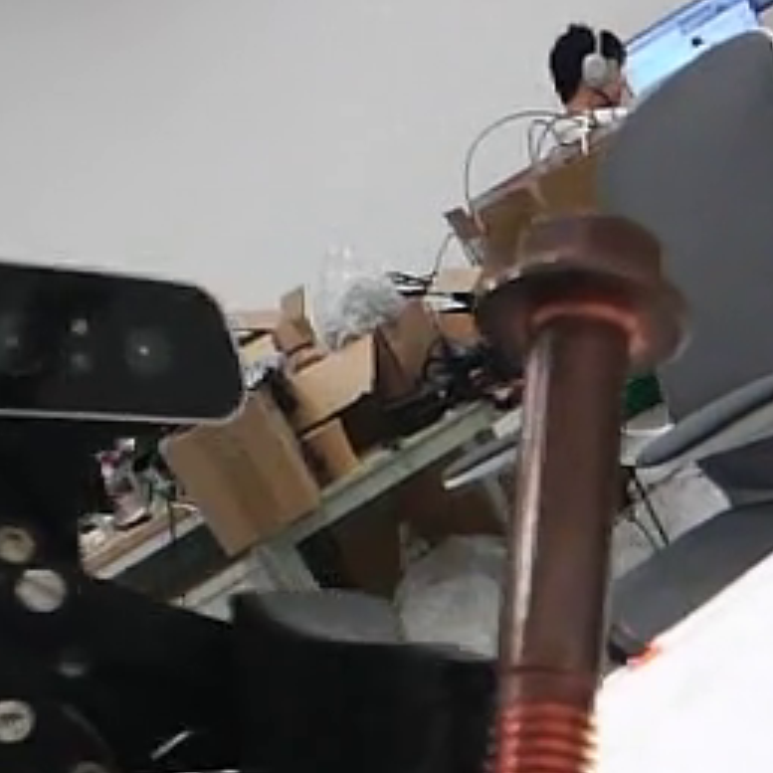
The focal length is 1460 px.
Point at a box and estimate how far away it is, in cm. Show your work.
Location: (246, 473)
Endpoints: (196, 501), (295, 441)
Apparent size = √((295 − 196)² + (501 − 441)²) = 116 px
Actual size ≈ 13.3 cm
Distance from the camera = focal length × actual size / apparent size = 1460 × 13.3 / 116 = 167.4 cm
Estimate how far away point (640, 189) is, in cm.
155.1
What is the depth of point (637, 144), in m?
1.558
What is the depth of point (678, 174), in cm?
148.8
